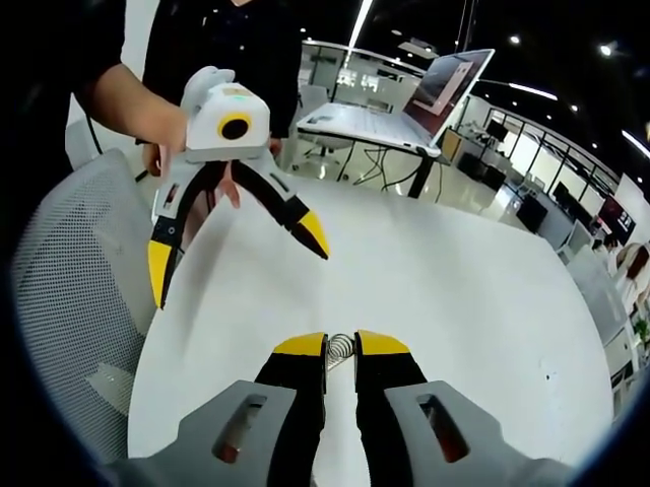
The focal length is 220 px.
Of the two, the spot at pixel (224, 388) and the spot at pixel (488, 198), which is closest to the camera?
The spot at pixel (224, 388).
Of the two, the spot at pixel (406, 284) and the spot at pixel (448, 250), which is closest to the camera?
The spot at pixel (406, 284).
Of the two, the spot at pixel (376, 87) and the spot at pixel (229, 202), which is closest to the camera?
The spot at pixel (229, 202).
